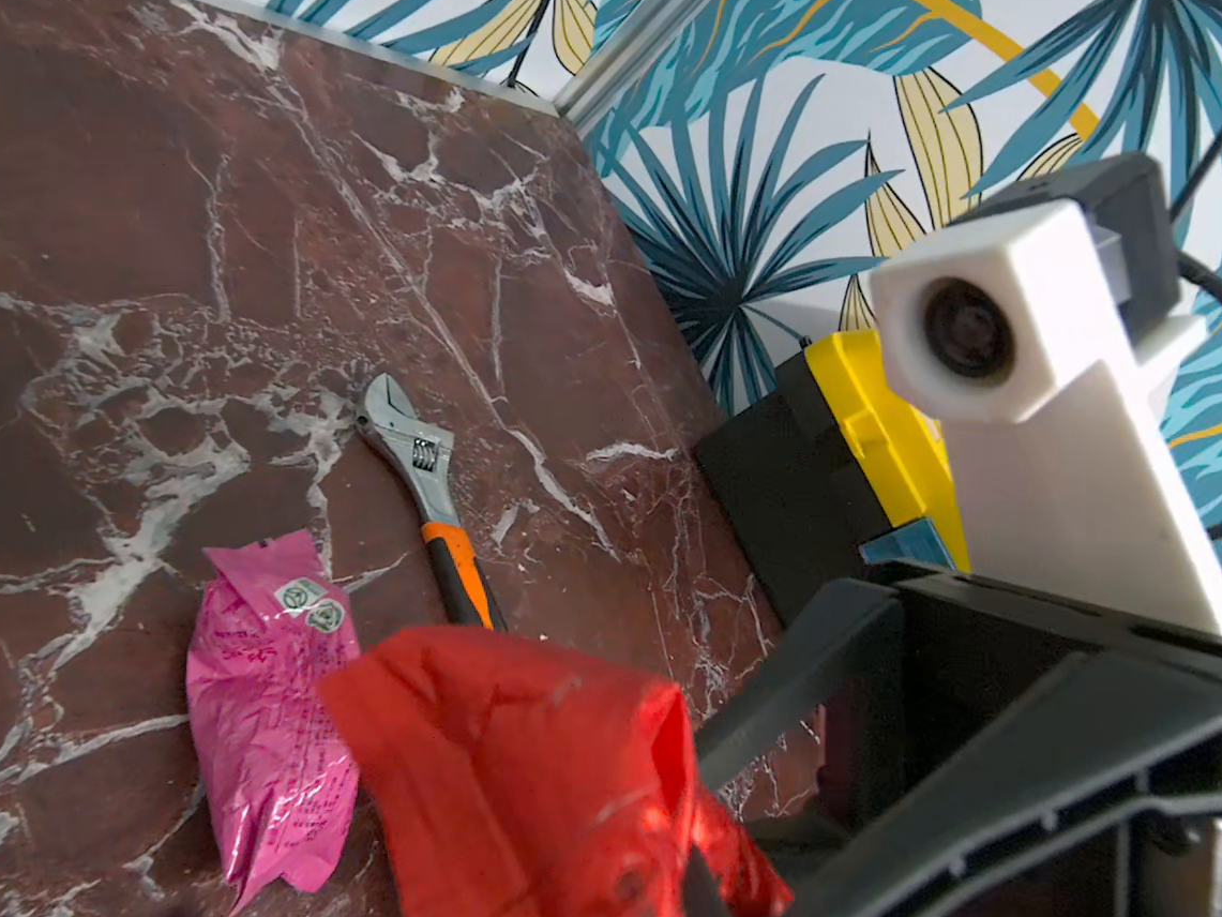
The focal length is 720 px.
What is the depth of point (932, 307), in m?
0.139
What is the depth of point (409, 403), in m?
0.399
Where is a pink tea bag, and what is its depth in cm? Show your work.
Pixel: (274, 635)
Opposite edges: (246, 546), (316, 888)
Size in pixels = √((316 - 246)² + (888 - 546)²) = 349 px
True size ≈ 12.2 cm
Distance = focal length · true size / size in pixels = 720 · 12.2 / 349 = 25.2 cm
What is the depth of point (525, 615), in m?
0.412
